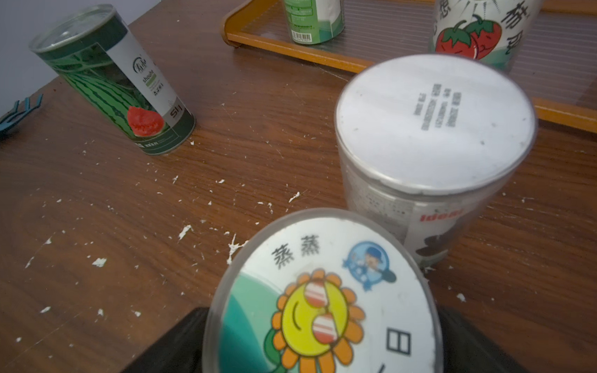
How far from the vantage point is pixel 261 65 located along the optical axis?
1.183ft

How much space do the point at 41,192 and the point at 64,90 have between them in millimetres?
268

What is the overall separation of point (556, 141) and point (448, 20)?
134mm

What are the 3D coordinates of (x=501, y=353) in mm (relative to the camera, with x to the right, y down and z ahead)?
(56, 43, 61)

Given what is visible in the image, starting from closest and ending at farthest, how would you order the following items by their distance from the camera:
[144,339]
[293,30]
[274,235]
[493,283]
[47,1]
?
1. [274,235]
2. [493,283]
3. [144,339]
4. [293,30]
5. [47,1]

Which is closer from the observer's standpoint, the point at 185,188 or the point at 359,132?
the point at 359,132

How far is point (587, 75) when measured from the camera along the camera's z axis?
20.8cm

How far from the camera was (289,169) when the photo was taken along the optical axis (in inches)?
9.65

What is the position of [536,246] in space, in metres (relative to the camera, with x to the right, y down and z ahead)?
(0.163, 0.038, 0.150)

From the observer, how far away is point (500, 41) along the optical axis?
0.193 m

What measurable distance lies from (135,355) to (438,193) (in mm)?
228

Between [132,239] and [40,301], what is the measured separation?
8.6 cm

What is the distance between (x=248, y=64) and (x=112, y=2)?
1.588ft

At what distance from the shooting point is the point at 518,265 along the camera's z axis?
0.147 m

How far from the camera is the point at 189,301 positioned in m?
0.193

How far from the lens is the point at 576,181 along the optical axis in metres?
0.167

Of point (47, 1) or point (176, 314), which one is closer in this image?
point (176, 314)

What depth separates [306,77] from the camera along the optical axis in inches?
12.63

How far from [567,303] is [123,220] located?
366mm

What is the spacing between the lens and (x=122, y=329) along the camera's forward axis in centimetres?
19.3

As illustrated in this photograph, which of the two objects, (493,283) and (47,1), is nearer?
(493,283)

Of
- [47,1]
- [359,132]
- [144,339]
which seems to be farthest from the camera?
[47,1]

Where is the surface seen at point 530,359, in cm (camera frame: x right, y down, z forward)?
(13.0, 9.0, 12.3)
